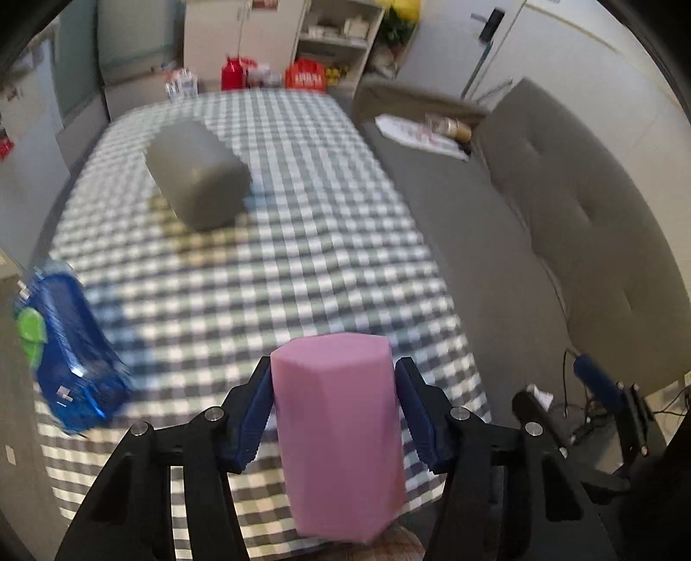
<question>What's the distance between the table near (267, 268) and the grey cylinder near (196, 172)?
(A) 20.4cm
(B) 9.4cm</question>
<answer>(B) 9.4cm</answer>
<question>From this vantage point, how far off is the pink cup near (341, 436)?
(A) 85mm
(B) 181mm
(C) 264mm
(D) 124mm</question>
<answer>(A) 85mm</answer>
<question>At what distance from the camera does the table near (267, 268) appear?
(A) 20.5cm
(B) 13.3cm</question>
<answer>(A) 20.5cm</answer>
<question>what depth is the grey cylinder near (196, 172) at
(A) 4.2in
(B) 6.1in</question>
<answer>(B) 6.1in</answer>
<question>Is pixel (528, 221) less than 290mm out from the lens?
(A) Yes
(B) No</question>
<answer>(B) No</answer>
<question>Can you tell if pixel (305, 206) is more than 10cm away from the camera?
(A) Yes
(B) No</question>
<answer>(A) Yes</answer>
